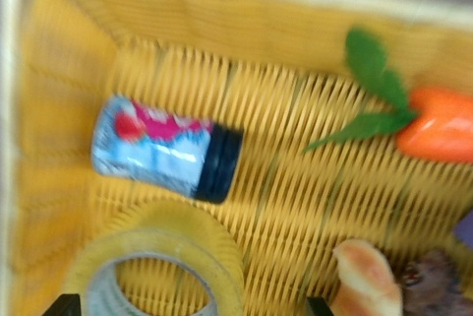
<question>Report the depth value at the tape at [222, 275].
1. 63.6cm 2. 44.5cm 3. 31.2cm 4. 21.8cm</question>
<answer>4</answer>
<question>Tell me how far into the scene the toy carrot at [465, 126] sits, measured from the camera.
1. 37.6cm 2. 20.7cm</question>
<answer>2</answer>
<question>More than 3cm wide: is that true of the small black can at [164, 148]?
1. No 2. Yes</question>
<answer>2</answer>
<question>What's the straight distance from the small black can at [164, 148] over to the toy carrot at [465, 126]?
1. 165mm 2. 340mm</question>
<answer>1</answer>
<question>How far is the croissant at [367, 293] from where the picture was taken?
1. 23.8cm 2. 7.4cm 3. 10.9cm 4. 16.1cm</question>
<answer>1</answer>
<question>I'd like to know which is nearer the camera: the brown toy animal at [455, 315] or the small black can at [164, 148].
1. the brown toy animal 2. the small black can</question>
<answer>2</answer>
